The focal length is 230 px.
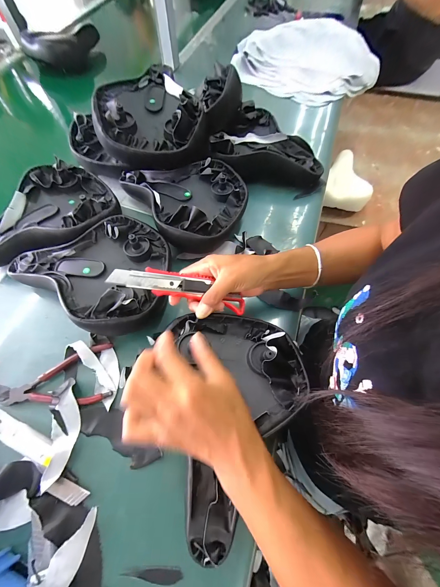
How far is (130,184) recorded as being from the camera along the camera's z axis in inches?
16.77

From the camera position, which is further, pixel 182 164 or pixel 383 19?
pixel 383 19

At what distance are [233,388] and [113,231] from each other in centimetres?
28.6

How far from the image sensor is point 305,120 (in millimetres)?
704

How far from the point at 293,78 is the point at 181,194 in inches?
22.74

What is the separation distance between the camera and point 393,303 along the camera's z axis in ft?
0.577

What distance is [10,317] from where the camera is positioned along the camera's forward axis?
34.2cm

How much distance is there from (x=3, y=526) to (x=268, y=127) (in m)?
0.762

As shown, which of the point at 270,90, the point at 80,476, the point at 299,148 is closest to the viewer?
the point at 80,476

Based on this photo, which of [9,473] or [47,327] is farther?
[47,327]

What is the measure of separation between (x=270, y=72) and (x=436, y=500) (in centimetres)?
95.2

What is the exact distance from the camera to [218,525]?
207 millimetres

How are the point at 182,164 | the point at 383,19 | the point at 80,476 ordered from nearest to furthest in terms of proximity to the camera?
the point at 80,476 → the point at 182,164 → the point at 383,19

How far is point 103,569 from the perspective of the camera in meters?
0.213

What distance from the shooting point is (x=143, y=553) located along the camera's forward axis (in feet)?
0.723

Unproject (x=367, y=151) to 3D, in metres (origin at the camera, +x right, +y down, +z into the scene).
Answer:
(0.552, -0.533, 0.918)

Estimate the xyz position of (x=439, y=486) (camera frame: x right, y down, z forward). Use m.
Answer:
(0.111, 0.099, 0.114)

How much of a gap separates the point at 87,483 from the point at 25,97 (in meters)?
1.343

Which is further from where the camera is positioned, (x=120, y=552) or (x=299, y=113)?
(x=299, y=113)

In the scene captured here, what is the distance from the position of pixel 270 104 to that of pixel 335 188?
0.309 metres

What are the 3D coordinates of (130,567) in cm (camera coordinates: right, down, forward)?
(-9.5, 29.0, 21.5)

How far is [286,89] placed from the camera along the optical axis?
68.2cm

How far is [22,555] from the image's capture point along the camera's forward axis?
0.215m
